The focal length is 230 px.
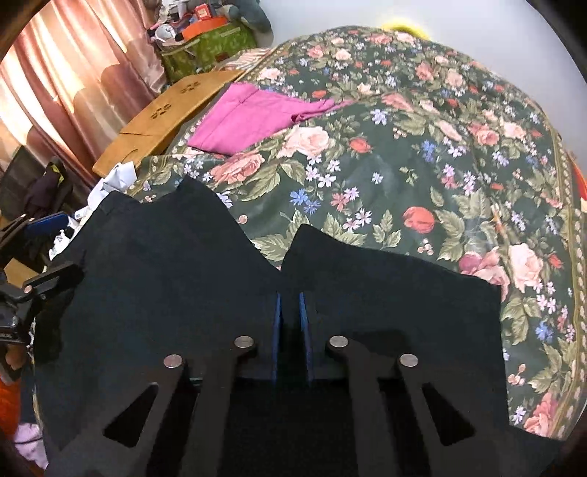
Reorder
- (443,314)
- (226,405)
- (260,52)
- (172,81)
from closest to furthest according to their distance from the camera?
1. (226,405)
2. (443,314)
3. (260,52)
4. (172,81)

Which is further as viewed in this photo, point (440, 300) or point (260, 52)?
point (260, 52)

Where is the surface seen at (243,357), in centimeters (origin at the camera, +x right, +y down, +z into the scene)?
(-1.5, 3.9, 6.9)

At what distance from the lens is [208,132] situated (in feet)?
1.129

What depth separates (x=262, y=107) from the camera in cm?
34.8

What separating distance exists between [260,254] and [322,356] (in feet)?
0.241

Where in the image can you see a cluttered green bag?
[208,48]

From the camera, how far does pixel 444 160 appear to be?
169 mm

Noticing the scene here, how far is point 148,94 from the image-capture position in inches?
42.48

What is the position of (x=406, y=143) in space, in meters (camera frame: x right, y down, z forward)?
(0.116, -0.098, 0.181)

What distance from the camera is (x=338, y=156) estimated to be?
0.629 ft

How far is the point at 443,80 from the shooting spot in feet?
0.926

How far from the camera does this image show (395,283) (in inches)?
5.04

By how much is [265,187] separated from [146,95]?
64.04 inches

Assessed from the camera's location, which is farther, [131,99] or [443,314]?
[131,99]

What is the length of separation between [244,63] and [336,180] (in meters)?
0.792

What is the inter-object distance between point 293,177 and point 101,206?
30.8 cm

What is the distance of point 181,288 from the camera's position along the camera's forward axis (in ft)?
0.409
